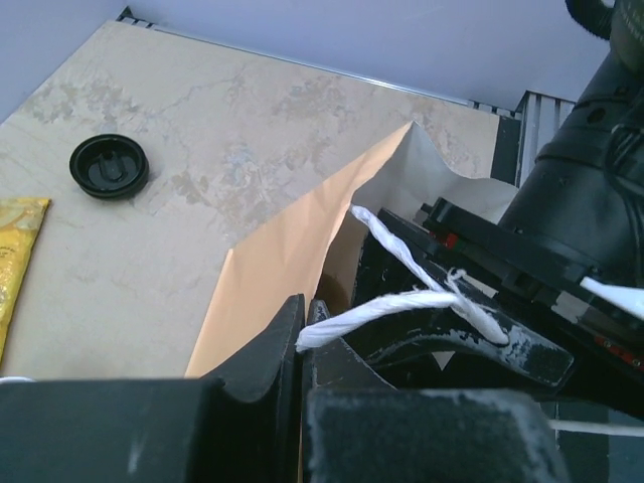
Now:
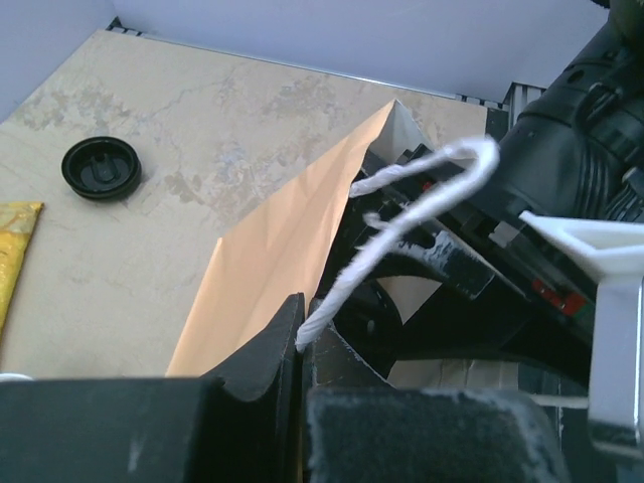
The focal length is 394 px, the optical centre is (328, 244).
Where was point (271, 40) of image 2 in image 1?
[283, 37]
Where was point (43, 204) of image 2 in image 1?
[51, 200]
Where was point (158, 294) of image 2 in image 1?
[163, 296]
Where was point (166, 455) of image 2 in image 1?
on the gripper
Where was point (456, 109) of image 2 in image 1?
[468, 116]
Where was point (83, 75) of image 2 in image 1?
[92, 68]
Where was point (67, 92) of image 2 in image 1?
[77, 84]
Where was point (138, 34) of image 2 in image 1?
[148, 26]
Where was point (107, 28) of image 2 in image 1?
[117, 19]
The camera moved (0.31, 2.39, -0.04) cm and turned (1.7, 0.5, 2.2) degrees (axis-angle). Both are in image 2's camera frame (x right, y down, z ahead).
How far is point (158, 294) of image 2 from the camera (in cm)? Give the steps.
In image 1: (163, 296)
Lens distortion: small
Corrected for the turn = (163, 296) rotated by (-1.7, -0.5, -2.2) degrees = (161, 315)
Parallax in y = 315 - 294 = 21 px
Pixels from centre = 315 - 244 = 71 px
Depth = (focal length · move down - pixels from centre · move ahead) / parallax = (394 · 2.39 - 71 · (-0.04)) / 21 = (941.66 - (-2.84)) / 21 = 944.5 / 21 = 45.0 cm
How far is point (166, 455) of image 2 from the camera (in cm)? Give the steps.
In image 1: it moves with the camera, so can't triangulate
Depth by eye ≈ 3.0 cm
